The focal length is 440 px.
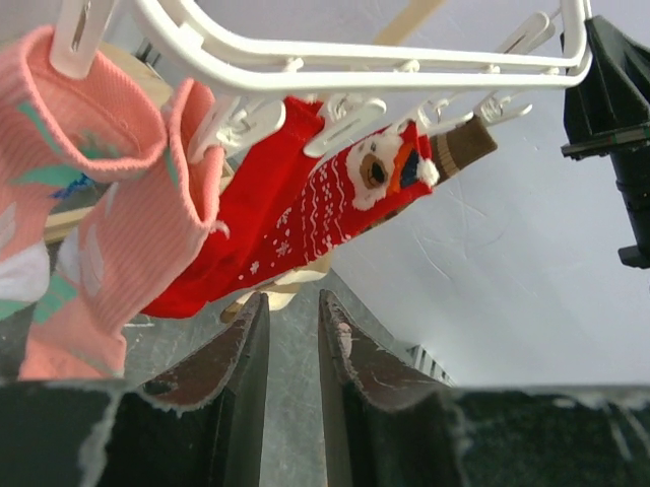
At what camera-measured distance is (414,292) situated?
31.76 inches

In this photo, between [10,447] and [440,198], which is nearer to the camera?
[10,447]

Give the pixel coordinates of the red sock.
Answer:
(309, 212)

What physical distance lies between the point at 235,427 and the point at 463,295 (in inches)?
29.89

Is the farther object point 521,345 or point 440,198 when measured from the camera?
point 521,345

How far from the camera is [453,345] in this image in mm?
834

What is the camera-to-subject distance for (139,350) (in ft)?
1.46

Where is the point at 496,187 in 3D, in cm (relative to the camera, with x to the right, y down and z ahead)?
(25.9, -8.6, 68.2)

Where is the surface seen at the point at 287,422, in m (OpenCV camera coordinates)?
(-0.046, 0.221, 0.537)

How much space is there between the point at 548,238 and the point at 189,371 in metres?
0.71

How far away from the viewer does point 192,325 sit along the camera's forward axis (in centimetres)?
51.0

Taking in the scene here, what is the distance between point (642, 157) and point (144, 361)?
48.0 centimetres

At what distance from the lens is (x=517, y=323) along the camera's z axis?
2.535ft

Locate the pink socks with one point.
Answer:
(65, 204)

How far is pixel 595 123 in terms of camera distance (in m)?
0.34

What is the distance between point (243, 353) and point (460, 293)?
737 mm

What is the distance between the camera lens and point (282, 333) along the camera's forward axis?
613 millimetres

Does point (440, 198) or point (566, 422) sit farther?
point (440, 198)

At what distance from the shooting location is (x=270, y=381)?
551mm
